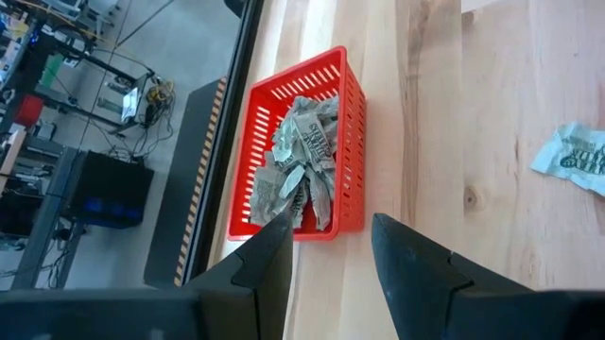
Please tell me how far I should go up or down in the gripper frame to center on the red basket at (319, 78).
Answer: 41 millimetres up
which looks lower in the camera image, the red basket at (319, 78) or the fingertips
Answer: the fingertips
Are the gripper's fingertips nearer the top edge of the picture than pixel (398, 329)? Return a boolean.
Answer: true
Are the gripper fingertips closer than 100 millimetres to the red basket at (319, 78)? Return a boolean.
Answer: false
